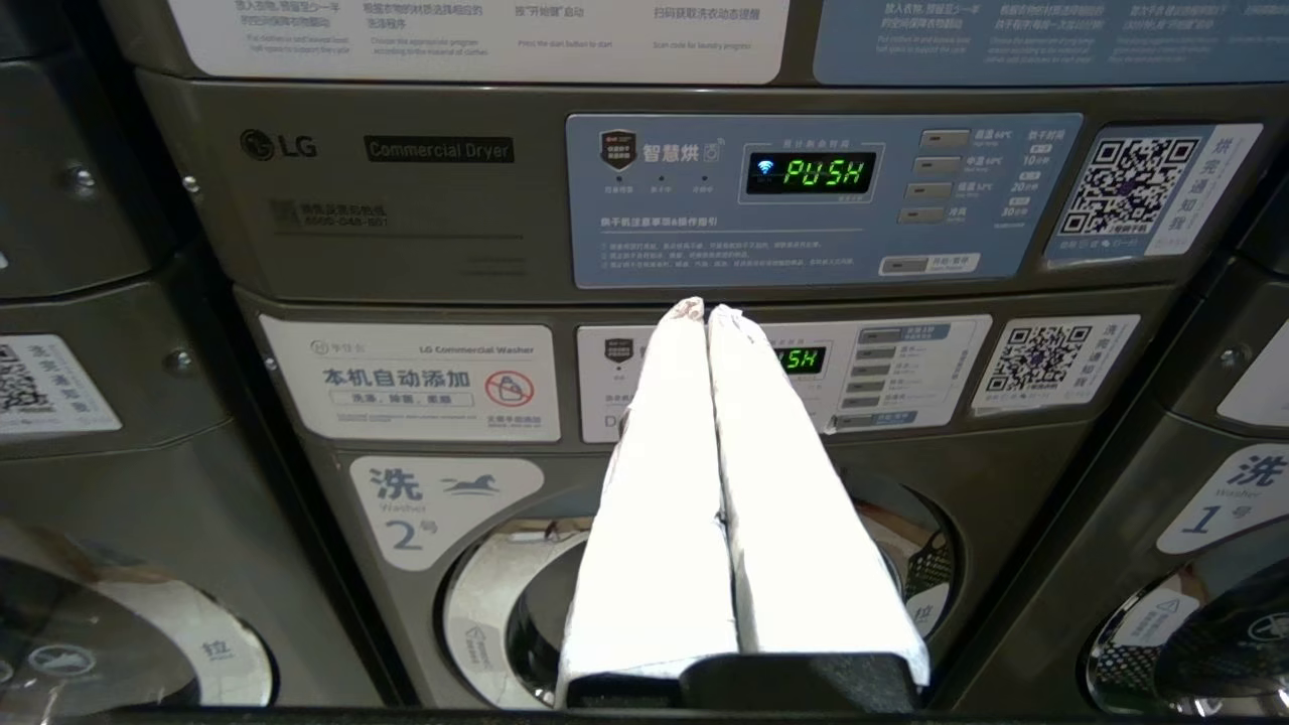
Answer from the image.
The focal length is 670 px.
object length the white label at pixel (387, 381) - 19 cm.
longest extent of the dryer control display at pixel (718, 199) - 28 cm.
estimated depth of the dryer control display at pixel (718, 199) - 37 cm.
